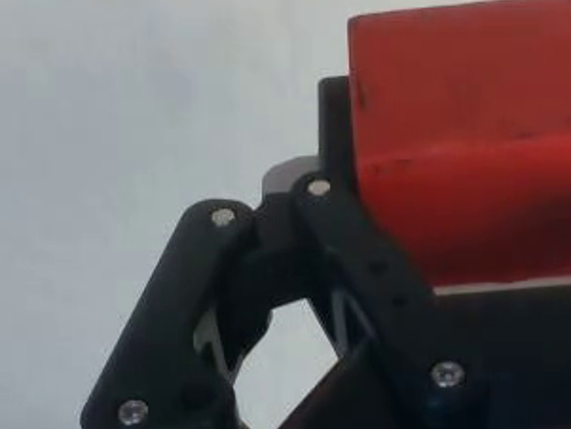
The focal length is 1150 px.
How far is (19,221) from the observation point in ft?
2.115

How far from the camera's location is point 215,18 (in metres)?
0.561

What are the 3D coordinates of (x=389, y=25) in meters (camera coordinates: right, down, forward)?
(0.018, -0.033, 0.204)

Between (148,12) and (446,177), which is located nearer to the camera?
(446,177)

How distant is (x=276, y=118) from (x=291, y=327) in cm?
16.3

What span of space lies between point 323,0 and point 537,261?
382mm

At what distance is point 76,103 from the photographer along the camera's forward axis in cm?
59.3

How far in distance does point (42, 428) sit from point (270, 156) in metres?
0.277

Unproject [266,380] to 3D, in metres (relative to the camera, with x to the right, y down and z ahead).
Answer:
(-0.012, 0.108, 0.748)

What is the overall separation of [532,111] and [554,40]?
0.76 inches

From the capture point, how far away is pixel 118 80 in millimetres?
584

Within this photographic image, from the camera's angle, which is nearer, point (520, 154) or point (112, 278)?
point (520, 154)

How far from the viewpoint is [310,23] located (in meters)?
0.566

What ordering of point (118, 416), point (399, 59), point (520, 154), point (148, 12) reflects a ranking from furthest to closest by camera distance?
point (148, 12), point (399, 59), point (520, 154), point (118, 416)

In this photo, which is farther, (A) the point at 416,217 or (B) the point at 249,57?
(B) the point at 249,57

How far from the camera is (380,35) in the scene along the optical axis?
20.3 cm

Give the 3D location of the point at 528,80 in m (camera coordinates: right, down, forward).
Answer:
(0.039, -0.022, 0.187)

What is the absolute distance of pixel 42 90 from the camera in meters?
0.586

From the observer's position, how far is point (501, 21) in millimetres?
200

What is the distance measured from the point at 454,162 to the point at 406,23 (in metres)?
0.037

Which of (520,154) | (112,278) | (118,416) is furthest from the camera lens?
(112,278)

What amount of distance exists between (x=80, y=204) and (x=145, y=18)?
126 mm

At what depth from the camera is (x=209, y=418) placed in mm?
149
